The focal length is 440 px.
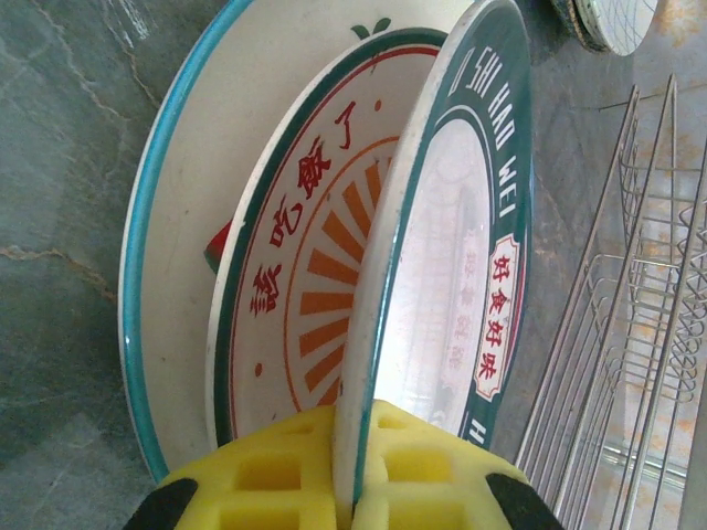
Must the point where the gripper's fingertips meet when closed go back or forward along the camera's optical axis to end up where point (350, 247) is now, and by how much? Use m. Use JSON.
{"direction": "forward", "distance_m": 0.039}

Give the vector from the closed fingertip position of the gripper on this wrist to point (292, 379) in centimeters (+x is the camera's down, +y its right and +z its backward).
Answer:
(-0.4, -1.6, -2.4)

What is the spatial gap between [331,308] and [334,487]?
7.0 centimetres

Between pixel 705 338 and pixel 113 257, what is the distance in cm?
74.0

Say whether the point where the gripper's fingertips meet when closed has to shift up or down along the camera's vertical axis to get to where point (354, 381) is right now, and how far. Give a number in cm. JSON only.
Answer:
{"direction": "up", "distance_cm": 1.9}

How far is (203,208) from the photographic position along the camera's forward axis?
99 mm

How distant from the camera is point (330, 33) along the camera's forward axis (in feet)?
0.397

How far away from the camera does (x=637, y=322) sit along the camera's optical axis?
2.105 feet

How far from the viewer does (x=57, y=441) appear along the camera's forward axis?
0.303 ft

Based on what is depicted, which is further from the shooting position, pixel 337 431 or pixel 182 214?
pixel 182 214

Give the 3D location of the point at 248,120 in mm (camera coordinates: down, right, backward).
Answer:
(-36, -24, -106)

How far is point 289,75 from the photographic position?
4.50 inches

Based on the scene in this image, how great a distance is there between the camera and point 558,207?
0.322 metres

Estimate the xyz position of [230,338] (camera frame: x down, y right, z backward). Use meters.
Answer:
(0.015, -0.025, -0.092)

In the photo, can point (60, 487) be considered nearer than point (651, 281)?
Yes

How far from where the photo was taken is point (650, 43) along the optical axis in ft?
1.421

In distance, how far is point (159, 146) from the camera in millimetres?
79

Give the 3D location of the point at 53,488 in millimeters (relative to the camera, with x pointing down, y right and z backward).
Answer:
(48, -64, -93)

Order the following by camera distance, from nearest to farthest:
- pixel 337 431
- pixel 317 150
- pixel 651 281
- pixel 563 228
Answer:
pixel 337 431 → pixel 317 150 → pixel 563 228 → pixel 651 281

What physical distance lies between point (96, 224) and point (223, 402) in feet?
0.153

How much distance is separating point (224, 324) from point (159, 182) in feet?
0.100

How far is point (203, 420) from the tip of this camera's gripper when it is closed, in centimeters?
3.7

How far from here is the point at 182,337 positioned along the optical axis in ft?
0.321

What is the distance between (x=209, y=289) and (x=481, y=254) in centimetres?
12.2

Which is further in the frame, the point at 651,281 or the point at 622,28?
the point at 651,281

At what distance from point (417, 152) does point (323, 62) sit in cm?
7.0

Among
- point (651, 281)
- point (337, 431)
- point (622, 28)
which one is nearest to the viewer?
point (337, 431)
